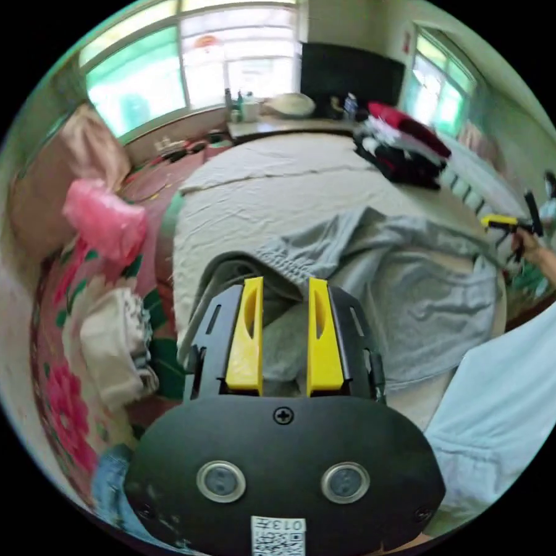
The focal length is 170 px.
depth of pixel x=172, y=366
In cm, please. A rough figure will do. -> 33 centimetres or so.
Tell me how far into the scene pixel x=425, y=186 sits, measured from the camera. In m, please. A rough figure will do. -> Roughly 0.50 metres.
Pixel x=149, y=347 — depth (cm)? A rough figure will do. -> Close to 35 centimetres.
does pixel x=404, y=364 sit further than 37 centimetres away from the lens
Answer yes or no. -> no
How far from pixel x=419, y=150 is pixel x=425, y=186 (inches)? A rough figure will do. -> The distance is about 7 inches.
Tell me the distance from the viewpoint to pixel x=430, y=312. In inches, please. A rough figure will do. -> 10 inches from the camera.
